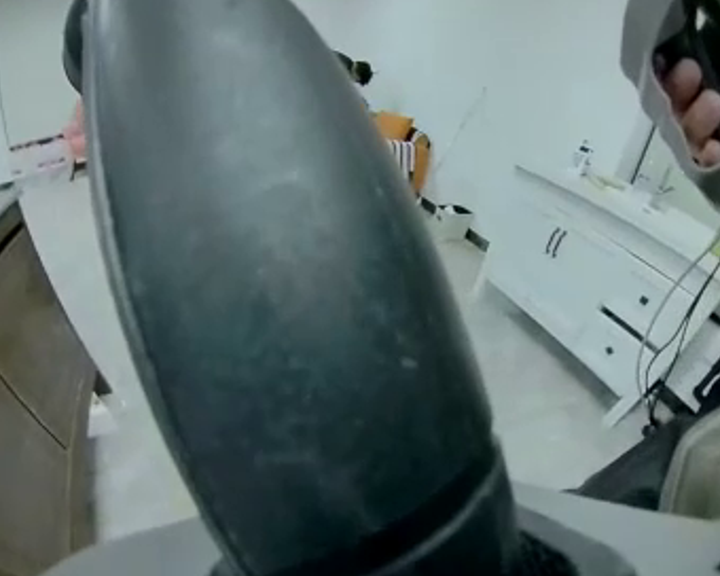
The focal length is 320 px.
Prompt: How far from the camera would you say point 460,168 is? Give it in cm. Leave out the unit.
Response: 227.9

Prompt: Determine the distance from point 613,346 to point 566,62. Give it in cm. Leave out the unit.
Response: 151.4

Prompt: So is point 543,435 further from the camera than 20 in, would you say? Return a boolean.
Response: True

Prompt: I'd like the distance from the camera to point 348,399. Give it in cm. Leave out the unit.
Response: 5.9

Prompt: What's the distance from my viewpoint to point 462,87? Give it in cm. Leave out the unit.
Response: 210.2

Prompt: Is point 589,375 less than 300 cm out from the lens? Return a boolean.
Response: True

